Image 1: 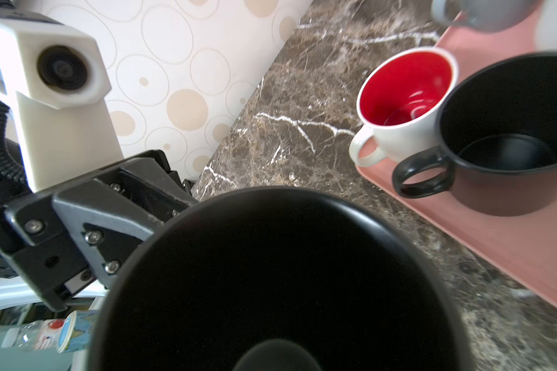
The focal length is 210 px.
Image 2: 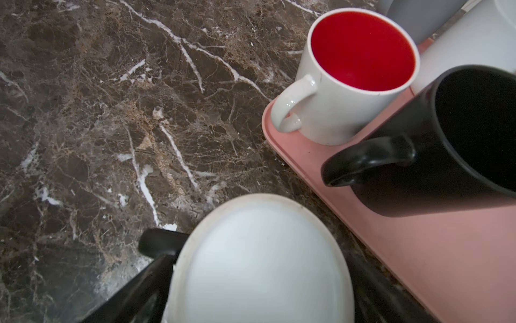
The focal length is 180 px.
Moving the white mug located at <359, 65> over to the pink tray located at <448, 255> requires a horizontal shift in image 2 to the right.
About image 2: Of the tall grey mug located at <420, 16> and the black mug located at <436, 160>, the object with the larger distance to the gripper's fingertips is the tall grey mug.
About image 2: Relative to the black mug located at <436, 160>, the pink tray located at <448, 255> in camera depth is farther.
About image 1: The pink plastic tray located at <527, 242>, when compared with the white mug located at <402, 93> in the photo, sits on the right.
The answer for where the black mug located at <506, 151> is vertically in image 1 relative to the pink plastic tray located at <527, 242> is up.
